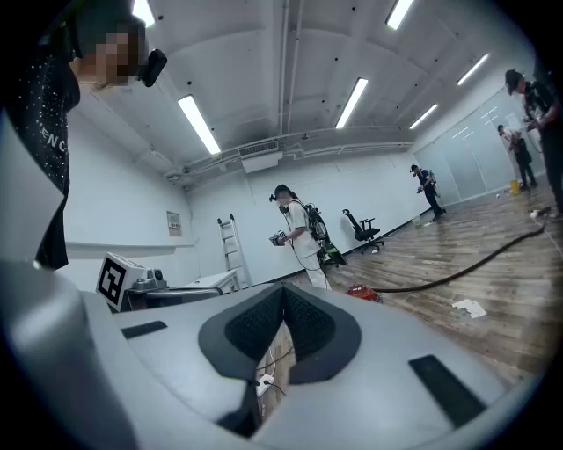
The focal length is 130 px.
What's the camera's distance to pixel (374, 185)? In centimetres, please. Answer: 377.3 centimetres
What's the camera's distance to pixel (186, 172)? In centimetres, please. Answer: 244.7 centimetres
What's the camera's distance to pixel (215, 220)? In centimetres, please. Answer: 337.8 centimetres
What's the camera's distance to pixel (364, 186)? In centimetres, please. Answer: 374.8 centimetres
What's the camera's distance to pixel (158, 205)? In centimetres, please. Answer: 221.9 centimetres
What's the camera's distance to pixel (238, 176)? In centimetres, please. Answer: 357.7 centimetres
